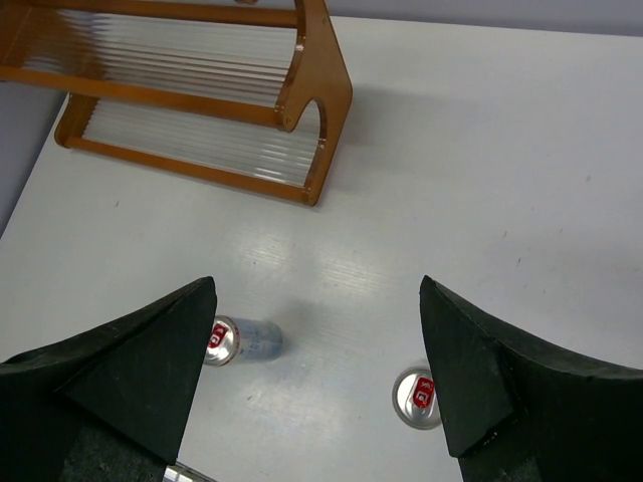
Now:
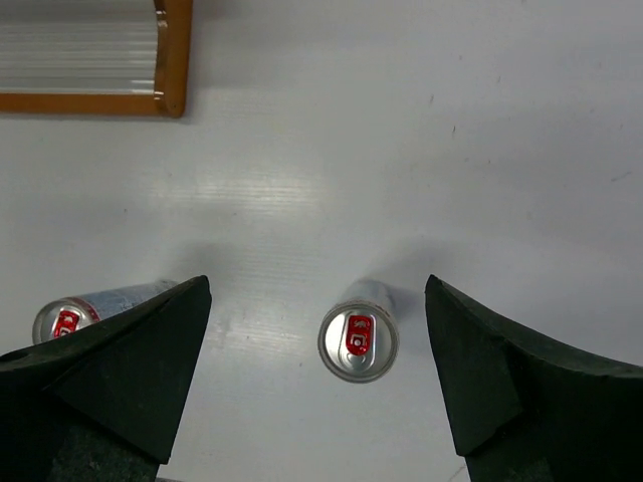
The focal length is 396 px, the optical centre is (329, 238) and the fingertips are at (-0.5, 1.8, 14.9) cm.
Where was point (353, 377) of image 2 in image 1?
[413, 423]
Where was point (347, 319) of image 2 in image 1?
[417, 379]
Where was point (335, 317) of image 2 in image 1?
[407, 376]
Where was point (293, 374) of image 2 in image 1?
[352, 422]
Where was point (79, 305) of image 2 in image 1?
[231, 325]
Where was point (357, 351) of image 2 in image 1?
[420, 404]
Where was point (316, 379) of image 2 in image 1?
[375, 425]
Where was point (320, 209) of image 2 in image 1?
[401, 296]
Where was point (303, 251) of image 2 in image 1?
[382, 326]
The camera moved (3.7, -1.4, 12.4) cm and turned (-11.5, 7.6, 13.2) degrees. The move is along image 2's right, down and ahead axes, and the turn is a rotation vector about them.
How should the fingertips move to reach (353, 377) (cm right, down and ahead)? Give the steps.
In image 1: (413, 423)
Lens distortion: small
With the camera's turn undone = (413, 423) rotated by (11.5, -7.6, -13.2) degrees = (384, 315)
Disparity in y = 315 - 377 = -62 px
Pixels from centre = 315 - 238 = 77 px
Depth = (focal length * move down - pixels from centre * move ahead) / disparity = (396 * (-1.4) - 77 * 12.4) / (-62) = (-554.4 - 954.8) / (-62) = -1509.2 / (-62) = 24.3 cm
Right of the camera = (x - centre x) * depth / focal length = (353 - 329) * 24.3 / 396 = 1.5 cm
Down from the camera = (y - centre y) * depth / focal length = (377 - 238) * 24.3 / 396 = 8.5 cm
Offset = (right, down, depth) - fingertips = (1.5, 8.5, 24.3) - (-0.5, 1.8, 14.9) = (2.0, 6.7, 9.4) cm
Between the fingers? no
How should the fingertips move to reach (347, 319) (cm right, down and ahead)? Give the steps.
In image 1: (417, 379)
Lens distortion: small
With the camera's turn undone = (417, 379) rotated by (11.5, -7.6, -13.2) degrees = (380, 277)
Disparity in y = 277 - 319 = -42 px
Pixels from centre = 277 - 238 = 39 px
Depth = (focal length * move down - pixels from centre * move ahead) / disparity = (396 * (-1.4) - 39 * 12.4) / (-42) = (-554.4 - 483.6) / (-42) = -1038 / (-42) = 24.7 cm
Right of the camera = (x - centre x) * depth / focal length = (347 - 329) * 24.7 / 396 = 1.1 cm
Down from the camera = (y - centre y) * depth / focal length = (319 - 238) * 24.7 / 396 = 5.1 cm
Offset = (right, down, depth) - fingertips = (1.1, 5.1, 24.7) - (-0.5, 1.8, 14.9) = (1.6, 3.3, 9.8) cm
Between the fingers? no
